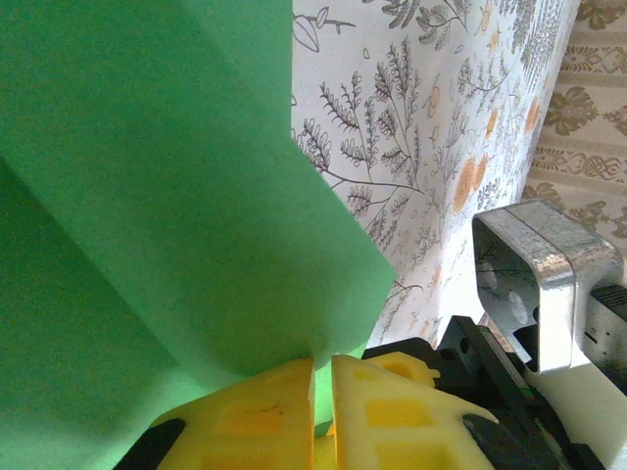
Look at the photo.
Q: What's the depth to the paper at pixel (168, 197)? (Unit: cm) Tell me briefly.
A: Approximately 6.8 cm.
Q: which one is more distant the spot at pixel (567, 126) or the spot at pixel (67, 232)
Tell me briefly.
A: The spot at pixel (567, 126).
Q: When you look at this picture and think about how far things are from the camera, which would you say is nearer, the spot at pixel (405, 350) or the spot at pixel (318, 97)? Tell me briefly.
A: The spot at pixel (318, 97) is closest.
